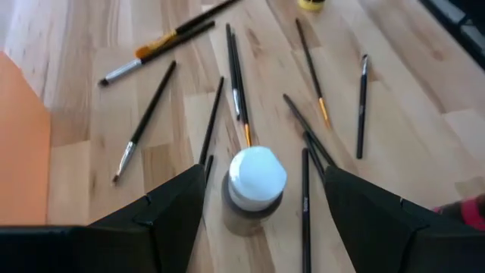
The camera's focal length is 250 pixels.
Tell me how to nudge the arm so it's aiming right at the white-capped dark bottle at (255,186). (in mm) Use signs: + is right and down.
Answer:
[-5, 2]
